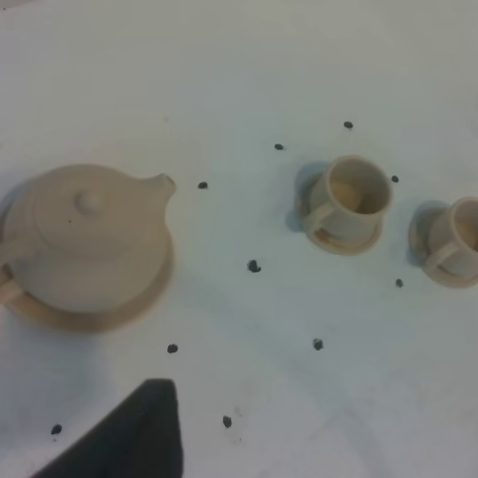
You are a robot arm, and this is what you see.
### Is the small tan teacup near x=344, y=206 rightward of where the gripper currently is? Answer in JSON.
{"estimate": true}

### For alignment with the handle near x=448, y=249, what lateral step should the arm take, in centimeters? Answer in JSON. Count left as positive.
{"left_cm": -10.6}

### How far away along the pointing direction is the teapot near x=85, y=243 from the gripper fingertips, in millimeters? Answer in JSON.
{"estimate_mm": 210}

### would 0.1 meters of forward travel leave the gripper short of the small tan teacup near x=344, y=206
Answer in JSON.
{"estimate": true}

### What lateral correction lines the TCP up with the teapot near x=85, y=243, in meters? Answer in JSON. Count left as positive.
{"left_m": 0.128}

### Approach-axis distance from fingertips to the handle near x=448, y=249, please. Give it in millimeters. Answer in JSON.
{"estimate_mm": 331}

